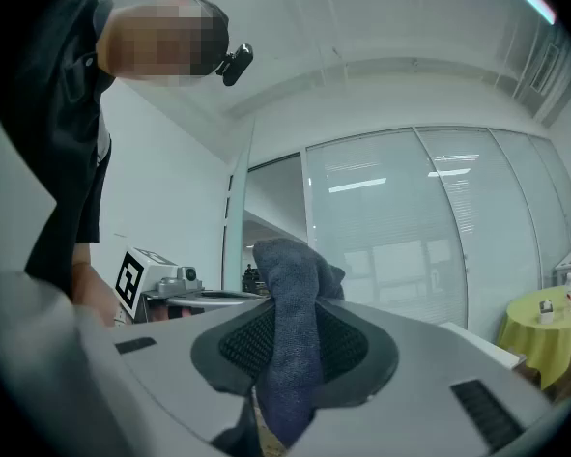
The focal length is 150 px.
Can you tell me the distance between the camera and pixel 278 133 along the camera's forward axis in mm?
1508

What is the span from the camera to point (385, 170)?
94.0 cm

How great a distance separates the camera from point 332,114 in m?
1.259

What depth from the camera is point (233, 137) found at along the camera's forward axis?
1888mm

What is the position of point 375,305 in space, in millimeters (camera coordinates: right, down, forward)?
(575, 509, 789)

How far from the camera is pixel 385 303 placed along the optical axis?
76.0 cm

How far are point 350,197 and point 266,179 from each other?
3.109 ft

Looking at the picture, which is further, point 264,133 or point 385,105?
point 264,133

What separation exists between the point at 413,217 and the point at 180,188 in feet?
6.294

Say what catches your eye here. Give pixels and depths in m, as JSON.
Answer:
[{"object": "cloth", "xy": [295, 285], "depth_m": 0.097}]

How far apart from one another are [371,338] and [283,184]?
59.45 inches

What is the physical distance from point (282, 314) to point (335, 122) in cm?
167.9

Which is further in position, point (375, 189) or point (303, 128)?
point (303, 128)

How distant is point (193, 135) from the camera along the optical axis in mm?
1337

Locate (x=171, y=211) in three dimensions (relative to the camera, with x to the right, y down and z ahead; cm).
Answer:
(-99.9, -14.4, 110.2)

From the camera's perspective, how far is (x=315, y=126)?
1314 mm

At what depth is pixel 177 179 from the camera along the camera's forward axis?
116.1 centimetres

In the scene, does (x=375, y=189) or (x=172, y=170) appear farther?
(x=172, y=170)
